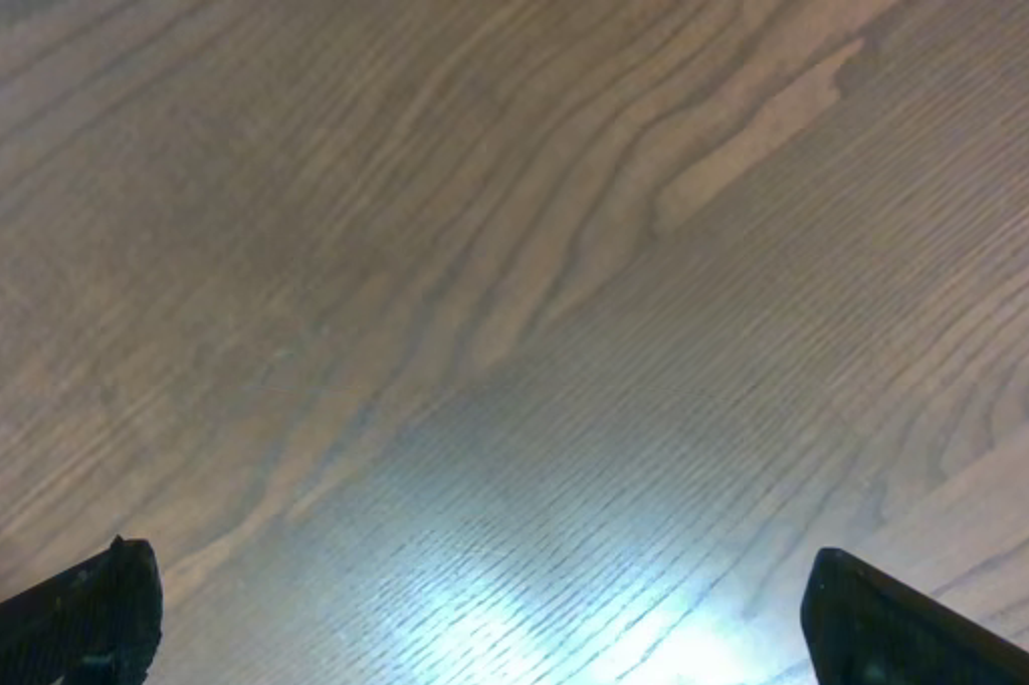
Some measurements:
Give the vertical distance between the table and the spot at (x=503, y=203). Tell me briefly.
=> Measured up from the table, the spot at (x=503, y=203) is at 0.000 m.
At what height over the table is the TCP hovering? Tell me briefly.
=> To bring its tips level with the table, the hand must descend 0.214 m.
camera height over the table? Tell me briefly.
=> The lens's height over the table is 0.303 m.
